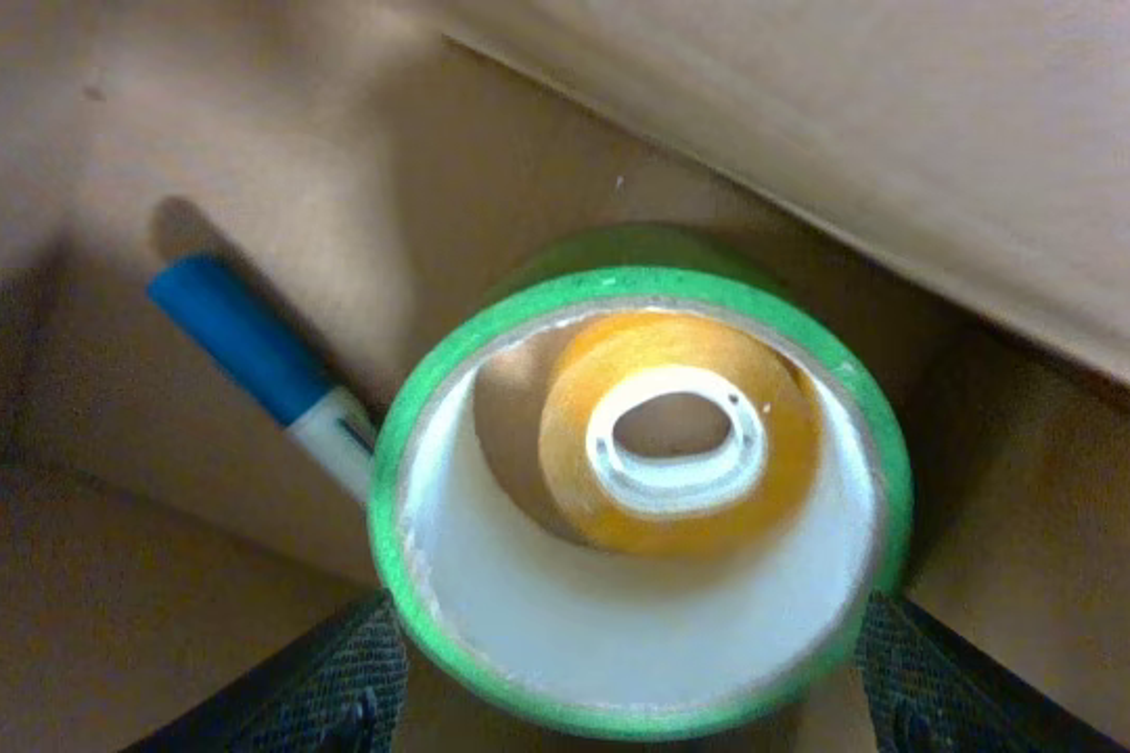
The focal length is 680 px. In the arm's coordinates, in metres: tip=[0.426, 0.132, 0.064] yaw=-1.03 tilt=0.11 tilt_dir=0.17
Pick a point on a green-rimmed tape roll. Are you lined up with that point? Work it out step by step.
Green-rimmed tape roll: pixel (482, 582)
Going straight down, the gripper lands at: (625, 431)
Gap right in the picture: about -0.030 m
Gap up in the picture: about -0.021 m
Picture right, in the arm's axes = (cos(yaw), sin(yaw)) = (cos(-1.03), sin(-1.03)) = (0.515, -0.857)
Picture up, in the arm's axes = (-sin(yaw), cos(yaw)) = (0.857, 0.515)
Move = gap right * picture right + gap up * picture up = -0.030 * (0.515, -0.857) + (-0.021) * (0.857, 0.515) = (-0.033, 0.015) m
New position = tip + move = (0.426, 0.132) + (-0.033, 0.015) = (0.393, 0.147) m
Distance to move = sqrt((-0.033)^2 + 0.015^2) = 0.036 m
Lined up (within 0.02 m)? 0.036 >= 0.02, so no
